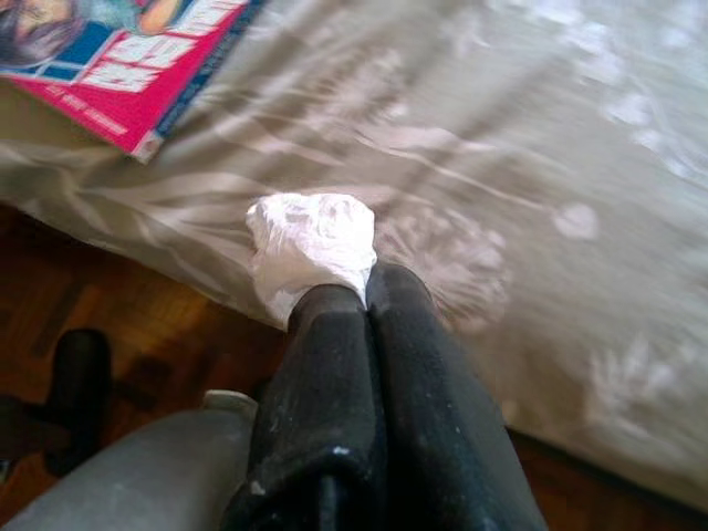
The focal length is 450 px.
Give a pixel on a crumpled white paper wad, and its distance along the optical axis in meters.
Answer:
(311, 247), 0.093 meters

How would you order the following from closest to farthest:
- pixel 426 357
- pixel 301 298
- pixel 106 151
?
pixel 426 357 → pixel 301 298 → pixel 106 151

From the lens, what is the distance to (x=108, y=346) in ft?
2.17

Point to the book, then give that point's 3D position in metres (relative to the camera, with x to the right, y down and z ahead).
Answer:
[122,54], at (-0.124, -0.112, 0.237)

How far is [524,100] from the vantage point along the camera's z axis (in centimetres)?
25.4

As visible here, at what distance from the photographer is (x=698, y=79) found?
0.850 feet

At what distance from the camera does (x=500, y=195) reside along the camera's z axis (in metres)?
0.25

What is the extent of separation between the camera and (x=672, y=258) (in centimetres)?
25.4

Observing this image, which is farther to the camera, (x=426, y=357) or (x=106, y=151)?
(x=106, y=151)

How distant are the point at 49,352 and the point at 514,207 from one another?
0.71 meters

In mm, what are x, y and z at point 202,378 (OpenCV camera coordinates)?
(-223, 174, 663)

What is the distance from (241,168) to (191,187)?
31mm

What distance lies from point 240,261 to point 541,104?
198mm

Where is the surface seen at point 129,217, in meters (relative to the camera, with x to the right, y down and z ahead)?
(-0.135, -0.027, 0.269)

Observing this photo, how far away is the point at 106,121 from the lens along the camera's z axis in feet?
0.76

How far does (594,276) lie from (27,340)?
757mm

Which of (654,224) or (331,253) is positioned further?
(654,224)

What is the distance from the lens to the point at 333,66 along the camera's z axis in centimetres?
24.8

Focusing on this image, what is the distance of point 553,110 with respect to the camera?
25.5cm
